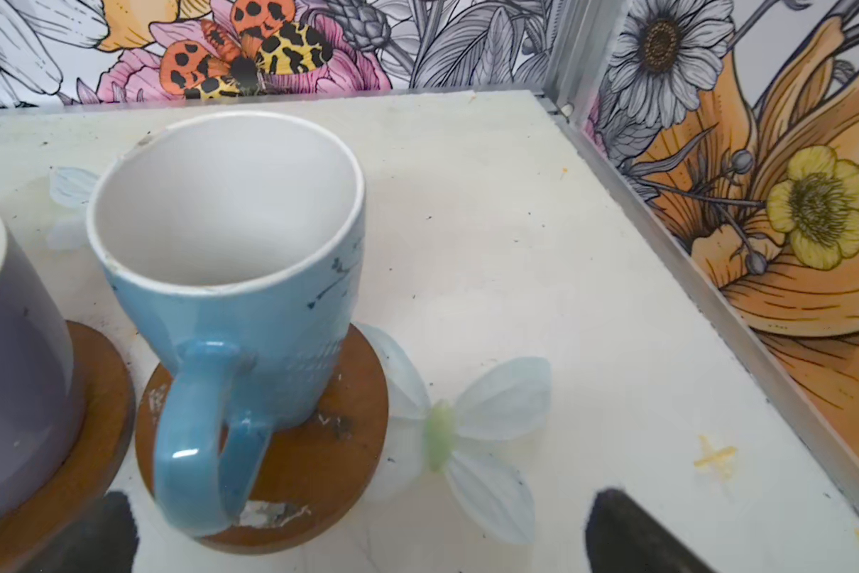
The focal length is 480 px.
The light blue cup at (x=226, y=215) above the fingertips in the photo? Yes
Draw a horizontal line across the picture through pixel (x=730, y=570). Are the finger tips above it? Yes
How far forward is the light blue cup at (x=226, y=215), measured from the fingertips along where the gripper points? Roughly 4.5 inches
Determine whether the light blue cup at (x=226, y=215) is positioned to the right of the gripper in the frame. No
